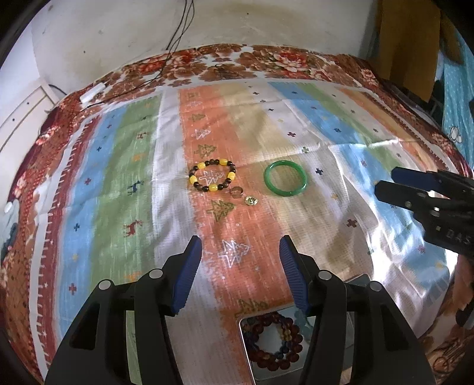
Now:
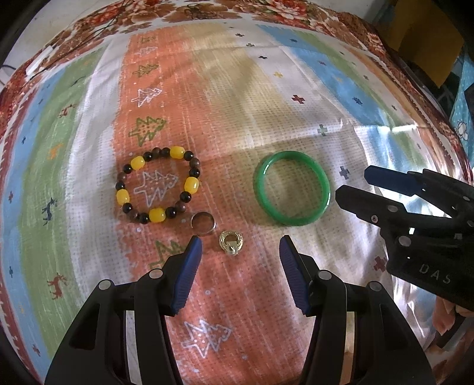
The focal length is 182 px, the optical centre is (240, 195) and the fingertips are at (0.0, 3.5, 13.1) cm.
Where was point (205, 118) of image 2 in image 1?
[237, 146]
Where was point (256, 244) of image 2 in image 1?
[265, 202]
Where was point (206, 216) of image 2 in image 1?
[239, 188]
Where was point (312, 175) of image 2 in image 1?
[296, 172]
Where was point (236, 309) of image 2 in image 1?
[252, 235]
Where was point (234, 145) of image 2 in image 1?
[253, 159]
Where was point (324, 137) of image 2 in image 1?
[306, 153]
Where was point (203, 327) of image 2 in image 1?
[233, 245]
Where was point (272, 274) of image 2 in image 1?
[274, 217]
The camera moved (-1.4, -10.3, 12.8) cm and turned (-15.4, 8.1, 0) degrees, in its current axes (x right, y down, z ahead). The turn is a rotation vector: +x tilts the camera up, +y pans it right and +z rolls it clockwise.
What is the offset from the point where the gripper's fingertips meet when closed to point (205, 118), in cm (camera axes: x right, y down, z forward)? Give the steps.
In image 1: (237, 146)
Lens distortion: too large to triangulate
Depth ≈ 17.9 cm
Right of the camera ≈ -3.7 cm
Down from the camera ≈ -8.2 cm
Offset = (right, down, depth) - fingertips = (-3.7, -8.2, 17.9) - (0.0, 3.5, 13.1) = (-3.7, -11.7, 4.8) cm
Between the fingers? no
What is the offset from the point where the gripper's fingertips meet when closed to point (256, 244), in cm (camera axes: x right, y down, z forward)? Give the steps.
In image 1: (265, 202)
Lens distortion: small
Corrected for the turn = (265, 202) rotated by (15.4, -8.1, 0) degrees = (239, 152)
Disparity in y = 152 - 244 = -92 px
Pixels from centre = 152 - 195 = -43 px
Depth = (focal length * move down - pixels from centre * move ahead) / disparity = (182 * (-10.3) - (-43) * 12.8) / (-92) = (-1874.6 - (-550.4)) / (-92) = -1324.2 / (-92) = 14.4 cm
Right of the camera ≈ 1.4 cm
Down from the camera ≈ 4.0 cm
Offset = (right, down, depth) - fingertips = (1.4, 4.0, 14.4) - (0.0, 3.5, 13.1) = (1.4, 0.5, 1.3) cm
Between the fingers? maybe
